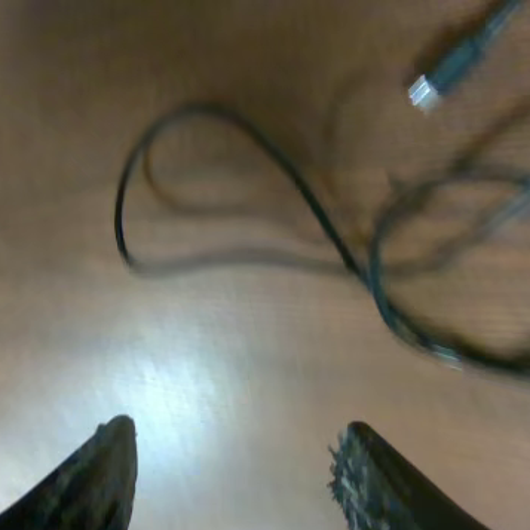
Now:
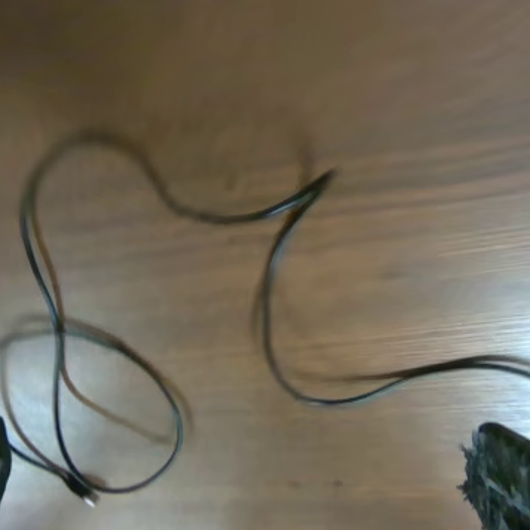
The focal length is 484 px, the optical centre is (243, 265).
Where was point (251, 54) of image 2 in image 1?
out of view
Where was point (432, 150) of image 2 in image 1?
out of view
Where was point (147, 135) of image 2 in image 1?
[278, 89]
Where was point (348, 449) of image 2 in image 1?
out of view
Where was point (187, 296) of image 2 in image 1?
[302, 329]
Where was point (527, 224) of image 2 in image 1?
out of view
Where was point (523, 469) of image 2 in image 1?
on the gripper
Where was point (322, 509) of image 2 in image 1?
out of view
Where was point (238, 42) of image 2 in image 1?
out of view
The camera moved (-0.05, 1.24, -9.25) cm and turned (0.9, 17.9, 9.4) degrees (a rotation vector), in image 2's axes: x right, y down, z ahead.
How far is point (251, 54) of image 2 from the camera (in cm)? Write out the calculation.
Same point in image 1: out of view, so can't triangulate
Depth by eye ≈ 24.6 cm
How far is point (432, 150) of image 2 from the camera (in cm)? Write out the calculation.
Same point in image 1: out of view, so can't triangulate
Depth by eye ≈ 24.1 cm
